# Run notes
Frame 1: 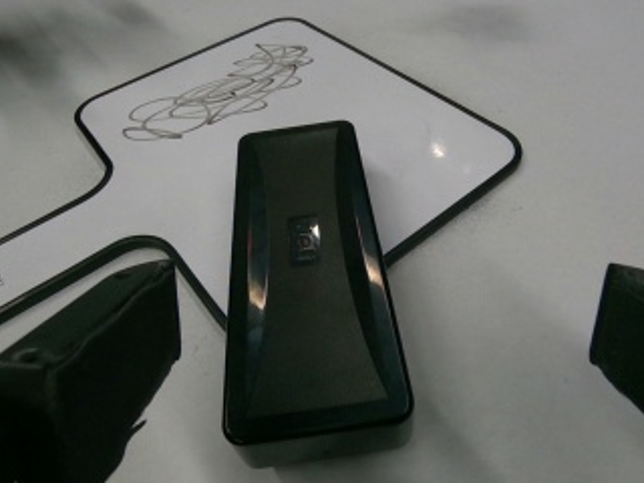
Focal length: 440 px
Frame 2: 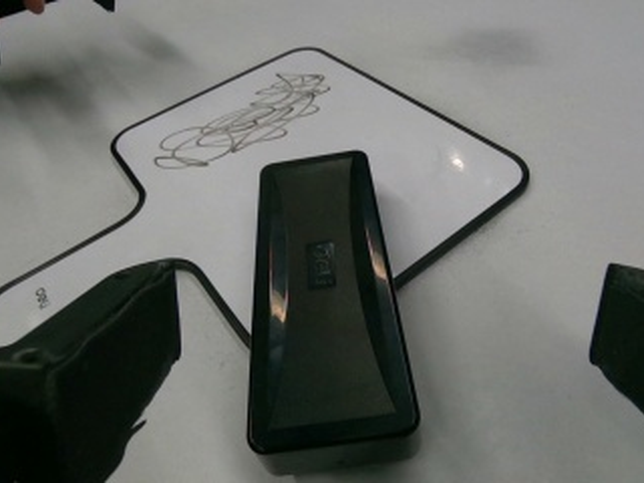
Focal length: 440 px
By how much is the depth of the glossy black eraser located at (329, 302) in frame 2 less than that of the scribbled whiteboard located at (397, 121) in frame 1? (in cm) 7.6 centimeters.
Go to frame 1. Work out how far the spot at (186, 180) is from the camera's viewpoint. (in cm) 21.3 centimeters.
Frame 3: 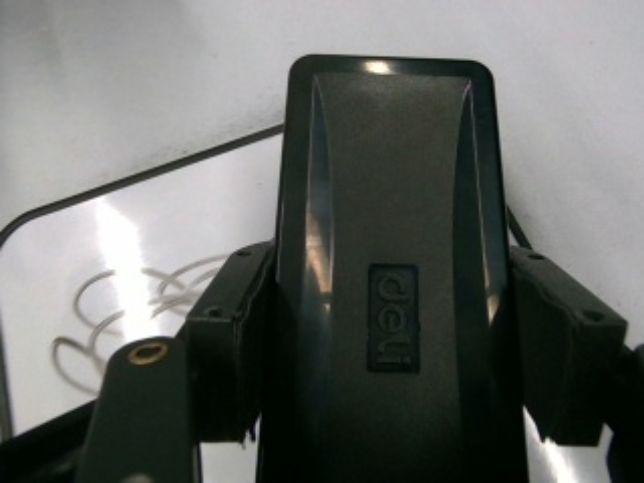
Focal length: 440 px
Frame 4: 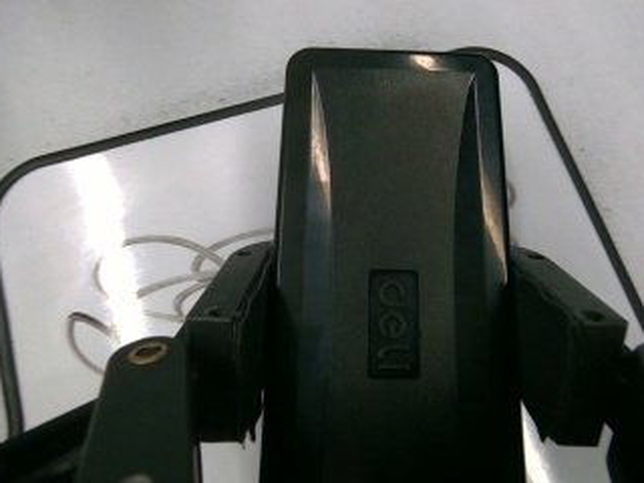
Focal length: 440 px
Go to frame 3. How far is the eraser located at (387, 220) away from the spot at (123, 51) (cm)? 14.8 centimeters.
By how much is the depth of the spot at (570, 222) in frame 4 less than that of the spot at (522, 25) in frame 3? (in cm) 4.8 centimeters.
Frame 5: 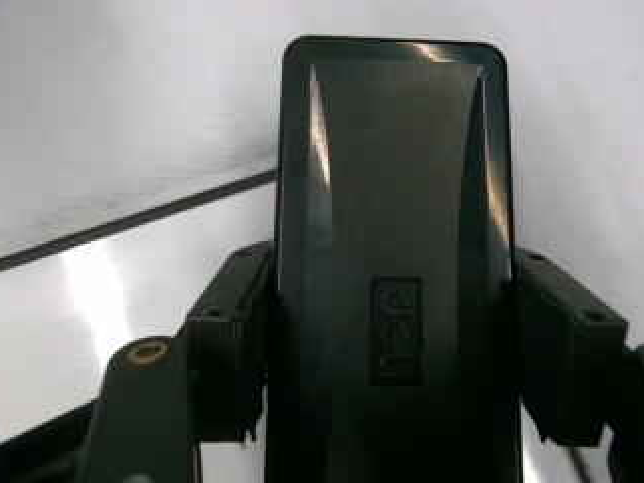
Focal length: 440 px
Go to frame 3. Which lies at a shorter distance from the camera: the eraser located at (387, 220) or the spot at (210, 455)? The eraser located at (387, 220).
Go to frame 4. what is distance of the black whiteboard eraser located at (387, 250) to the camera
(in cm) 7.9 centimeters.
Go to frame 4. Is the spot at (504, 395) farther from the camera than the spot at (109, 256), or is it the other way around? The spot at (109, 256).
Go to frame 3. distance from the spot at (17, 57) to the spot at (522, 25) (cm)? 20.0 centimeters.
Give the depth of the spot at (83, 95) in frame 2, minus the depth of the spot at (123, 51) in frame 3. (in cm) 16.4 centimeters.
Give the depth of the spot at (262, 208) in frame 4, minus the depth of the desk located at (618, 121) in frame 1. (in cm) -9.4 centimeters.
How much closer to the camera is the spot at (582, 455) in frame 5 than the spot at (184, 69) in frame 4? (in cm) 3.4 centimeters.
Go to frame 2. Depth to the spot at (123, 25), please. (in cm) 42.0 centimeters.
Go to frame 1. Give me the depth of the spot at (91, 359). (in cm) 6.4 centimeters.
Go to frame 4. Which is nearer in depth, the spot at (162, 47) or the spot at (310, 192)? The spot at (310, 192).
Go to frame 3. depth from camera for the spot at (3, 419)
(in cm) 12.6 centimeters.
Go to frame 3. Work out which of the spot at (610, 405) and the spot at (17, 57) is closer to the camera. The spot at (610, 405).
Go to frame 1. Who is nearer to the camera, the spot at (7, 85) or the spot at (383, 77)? The spot at (383, 77).
